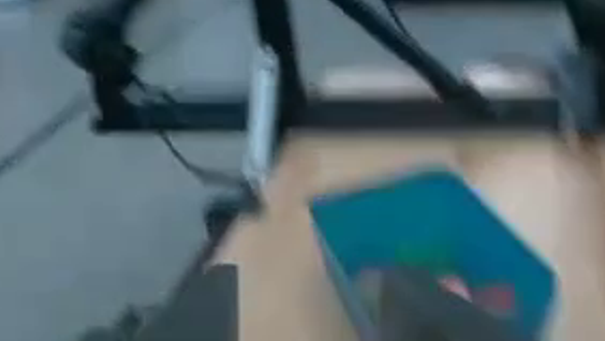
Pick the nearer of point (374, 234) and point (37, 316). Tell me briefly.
point (374, 234)
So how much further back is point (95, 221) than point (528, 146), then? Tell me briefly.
That's about 1.442 metres.
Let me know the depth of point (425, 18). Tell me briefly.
The depth is 1.119 metres.
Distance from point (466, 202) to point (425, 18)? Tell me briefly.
Straight line: 0.620 metres.
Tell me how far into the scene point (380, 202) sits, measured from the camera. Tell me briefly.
Approximately 0.586 metres.
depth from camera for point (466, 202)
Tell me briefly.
Point (466, 202) sits about 0.564 metres away.
